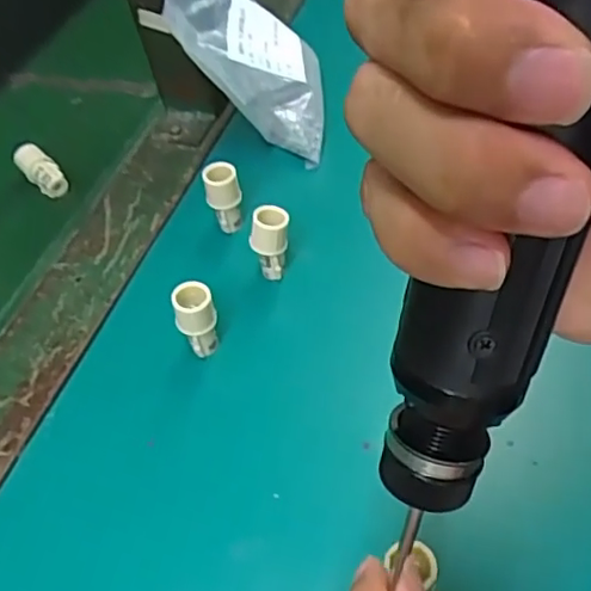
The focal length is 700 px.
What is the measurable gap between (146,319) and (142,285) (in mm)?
22

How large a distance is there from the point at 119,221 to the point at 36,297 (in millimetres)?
70

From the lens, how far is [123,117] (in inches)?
20.90

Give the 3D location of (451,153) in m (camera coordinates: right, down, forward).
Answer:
(0.027, -0.025, 0.121)

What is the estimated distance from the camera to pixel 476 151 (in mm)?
120

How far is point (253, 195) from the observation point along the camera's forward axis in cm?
46.9

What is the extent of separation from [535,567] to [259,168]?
29.4cm

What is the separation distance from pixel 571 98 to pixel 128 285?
0.315 m

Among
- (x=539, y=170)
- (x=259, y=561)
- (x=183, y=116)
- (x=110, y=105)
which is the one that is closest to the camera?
(x=539, y=170)

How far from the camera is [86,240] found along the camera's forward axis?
42.6 cm

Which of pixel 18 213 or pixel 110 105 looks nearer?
pixel 18 213

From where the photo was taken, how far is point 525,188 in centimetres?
12.0

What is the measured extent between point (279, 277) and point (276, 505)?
0.431 feet

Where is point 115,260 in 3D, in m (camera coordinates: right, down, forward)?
(-0.105, -0.020, 0.411)

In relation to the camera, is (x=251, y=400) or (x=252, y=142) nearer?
(x=251, y=400)

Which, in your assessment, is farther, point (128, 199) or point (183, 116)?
point (183, 116)

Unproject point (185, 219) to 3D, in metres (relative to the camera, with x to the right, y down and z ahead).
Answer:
(-0.065, -0.045, 0.420)

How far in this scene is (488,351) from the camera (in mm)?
146

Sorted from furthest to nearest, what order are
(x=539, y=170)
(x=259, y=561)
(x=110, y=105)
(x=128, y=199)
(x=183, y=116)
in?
(x=110, y=105) → (x=183, y=116) → (x=128, y=199) → (x=259, y=561) → (x=539, y=170)

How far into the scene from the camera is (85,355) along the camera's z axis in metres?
0.370

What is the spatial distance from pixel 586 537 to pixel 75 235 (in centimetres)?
32.5

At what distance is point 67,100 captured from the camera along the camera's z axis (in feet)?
1.777

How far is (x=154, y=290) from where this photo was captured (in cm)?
39.5
